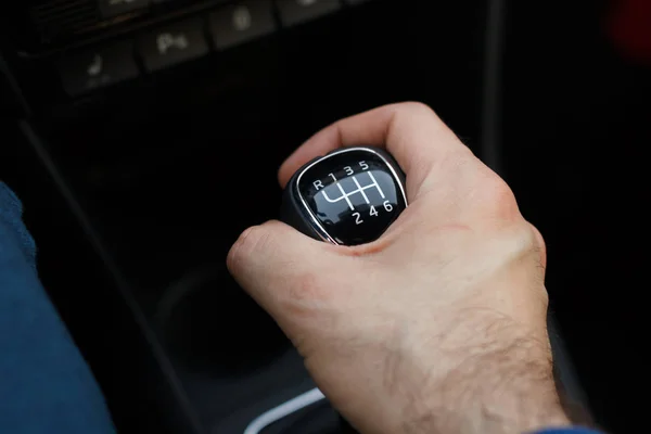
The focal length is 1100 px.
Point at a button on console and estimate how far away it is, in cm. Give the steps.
Location: (98, 67)
Edges: (61, 78), (132, 58)
Size in the image = √((132 − 61)² + (78 − 58)²) = 74 px
Real size ≈ 2.9 cm
Distance from the camera = focal length × real size / size in the image = 1100 × 2.9 / 74 = 43.1 cm
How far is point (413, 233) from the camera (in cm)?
39.7
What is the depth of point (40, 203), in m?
0.447
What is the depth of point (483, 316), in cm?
38.8
